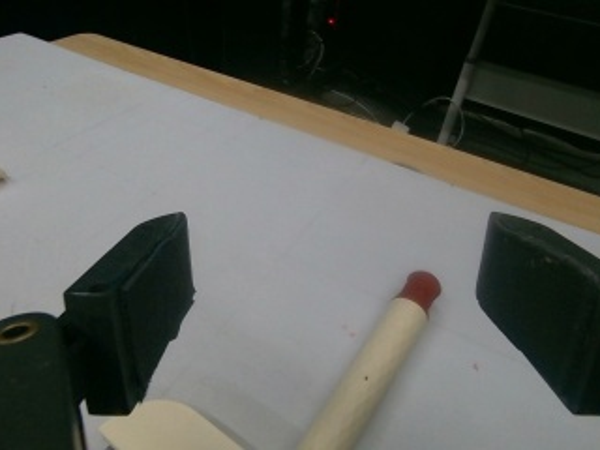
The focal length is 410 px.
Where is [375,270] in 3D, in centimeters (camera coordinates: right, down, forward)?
(5.1, 3.1, 27.4)

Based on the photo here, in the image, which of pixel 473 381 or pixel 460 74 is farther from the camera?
pixel 460 74

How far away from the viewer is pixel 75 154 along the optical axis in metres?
0.351

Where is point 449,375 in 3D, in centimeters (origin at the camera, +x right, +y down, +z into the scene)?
(8.1, 8.2, 22.1)

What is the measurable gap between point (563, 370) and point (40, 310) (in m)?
0.259

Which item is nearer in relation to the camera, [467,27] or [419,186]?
[419,186]

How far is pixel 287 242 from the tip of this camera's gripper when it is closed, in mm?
178

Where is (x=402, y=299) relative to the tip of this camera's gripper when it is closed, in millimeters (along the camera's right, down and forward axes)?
(48, 35, 117)

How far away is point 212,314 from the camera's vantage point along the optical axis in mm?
241

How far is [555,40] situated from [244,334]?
149.1 centimetres

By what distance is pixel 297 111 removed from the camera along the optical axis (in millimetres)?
471

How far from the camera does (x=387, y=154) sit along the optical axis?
0.414 metres

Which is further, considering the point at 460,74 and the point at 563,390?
the point at 460,74

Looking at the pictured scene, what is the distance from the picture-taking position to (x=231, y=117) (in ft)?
1.367

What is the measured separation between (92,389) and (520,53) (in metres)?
1.612

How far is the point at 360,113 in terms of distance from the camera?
5.931 ft

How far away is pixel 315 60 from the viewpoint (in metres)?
1.847

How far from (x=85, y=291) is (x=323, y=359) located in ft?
0.584

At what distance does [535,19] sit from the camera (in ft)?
4.168

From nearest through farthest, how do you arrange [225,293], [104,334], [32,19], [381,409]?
[104,334]
[381,409]
[225,293]
[32,19]

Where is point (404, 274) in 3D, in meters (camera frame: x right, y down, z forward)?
(0.070, 0.033, 0.273)

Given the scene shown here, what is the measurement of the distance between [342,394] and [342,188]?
0.185m

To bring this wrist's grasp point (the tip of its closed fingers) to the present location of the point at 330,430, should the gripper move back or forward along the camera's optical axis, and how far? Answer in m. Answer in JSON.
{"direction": "forward", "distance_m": 0.070}

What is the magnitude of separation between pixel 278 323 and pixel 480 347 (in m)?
0.119

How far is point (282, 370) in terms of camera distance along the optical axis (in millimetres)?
217

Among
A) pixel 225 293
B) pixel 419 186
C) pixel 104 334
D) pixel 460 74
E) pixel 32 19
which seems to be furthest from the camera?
pixel 460 74

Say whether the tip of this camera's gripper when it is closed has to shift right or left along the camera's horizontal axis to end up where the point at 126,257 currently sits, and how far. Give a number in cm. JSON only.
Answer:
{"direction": "left", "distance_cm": 4.2}
